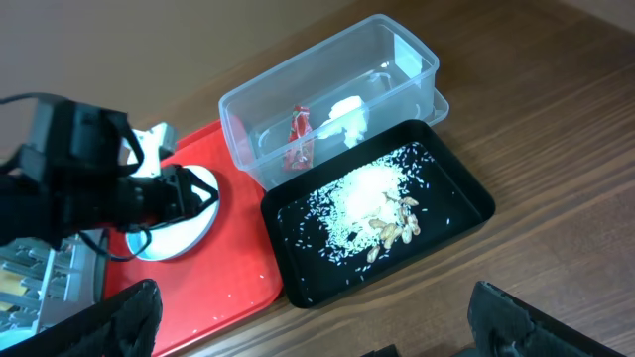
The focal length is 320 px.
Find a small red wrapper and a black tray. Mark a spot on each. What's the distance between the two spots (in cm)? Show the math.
Small red wrapper: pixel (299, 155), depth ≈ 45.3 cm
Black tray: pixel (452, 197), depth ≈ 42.2 cm
Difference across the image ≈ 21.1 cm
Depth difference = 45.3 - 42.2 = 3.1 cm
Distance = √(difference across the image² + depth difference²) = √(21.1² + 3.1²) = 21.3 cm
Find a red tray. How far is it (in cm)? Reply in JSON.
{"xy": [219, 282], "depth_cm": 46.6}
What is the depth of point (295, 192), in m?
0.492
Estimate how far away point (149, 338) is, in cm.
8.9
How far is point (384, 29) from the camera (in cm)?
52.9
